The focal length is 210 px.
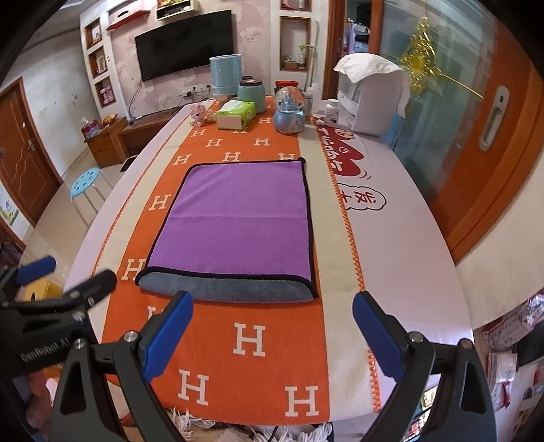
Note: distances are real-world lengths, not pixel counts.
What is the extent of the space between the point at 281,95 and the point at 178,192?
0.420 meters

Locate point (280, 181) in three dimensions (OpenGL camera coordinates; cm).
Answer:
(1.6, 11.7, -45.1)

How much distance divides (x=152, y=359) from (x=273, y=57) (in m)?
2.257

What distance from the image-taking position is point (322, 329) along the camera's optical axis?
26.9 cm

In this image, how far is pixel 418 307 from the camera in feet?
0.918

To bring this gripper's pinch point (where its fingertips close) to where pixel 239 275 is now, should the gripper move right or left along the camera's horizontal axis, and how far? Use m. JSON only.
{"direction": "left", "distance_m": 0.051}

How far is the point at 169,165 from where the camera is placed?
1.693 feet

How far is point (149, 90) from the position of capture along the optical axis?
1.674 metres

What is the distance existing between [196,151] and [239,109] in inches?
8.37

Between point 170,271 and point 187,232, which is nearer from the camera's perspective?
point 170,271

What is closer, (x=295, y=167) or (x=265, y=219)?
(x=265, y=219)

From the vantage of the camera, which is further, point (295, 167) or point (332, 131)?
point (332, 131)

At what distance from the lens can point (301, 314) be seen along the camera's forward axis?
28.4cm

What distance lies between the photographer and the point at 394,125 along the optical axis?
57.8 centimetres

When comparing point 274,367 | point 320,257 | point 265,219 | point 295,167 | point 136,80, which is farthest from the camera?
point 136,80

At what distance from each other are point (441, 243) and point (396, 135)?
44.8 cm

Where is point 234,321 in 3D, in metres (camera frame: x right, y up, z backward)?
(-0.056, -0.126, -0.277)

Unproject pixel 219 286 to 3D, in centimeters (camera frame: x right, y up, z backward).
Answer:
(-7.9, -7.7, -29.2)

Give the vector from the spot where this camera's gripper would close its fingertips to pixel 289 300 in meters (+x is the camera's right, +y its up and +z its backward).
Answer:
(0.022, -0.058, -0.157)

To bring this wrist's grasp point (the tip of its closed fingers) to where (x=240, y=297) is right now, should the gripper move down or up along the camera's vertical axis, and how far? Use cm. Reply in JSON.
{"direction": "down", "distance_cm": 5.4}

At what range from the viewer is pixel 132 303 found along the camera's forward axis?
28.1 centimetres

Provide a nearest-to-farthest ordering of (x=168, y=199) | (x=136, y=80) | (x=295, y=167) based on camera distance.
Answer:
(x=168, y=199)
(x=295, y=167)
(x=136, y=80)

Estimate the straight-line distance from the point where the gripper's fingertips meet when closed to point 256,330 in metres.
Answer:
0.174

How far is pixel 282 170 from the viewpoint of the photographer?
0.474 metres

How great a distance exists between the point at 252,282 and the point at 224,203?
190 millimetres

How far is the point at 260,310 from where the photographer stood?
11.36 inches

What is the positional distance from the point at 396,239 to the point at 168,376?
18.30 inches
